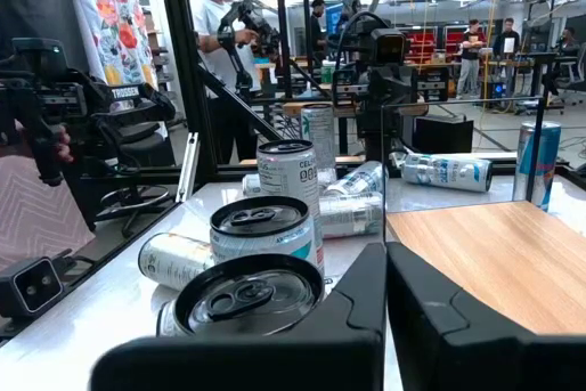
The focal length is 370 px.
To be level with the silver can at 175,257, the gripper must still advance 24.4 centimetres.
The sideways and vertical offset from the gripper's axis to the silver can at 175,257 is 19.0 centimetres to the left and 12.9 centimetres down.
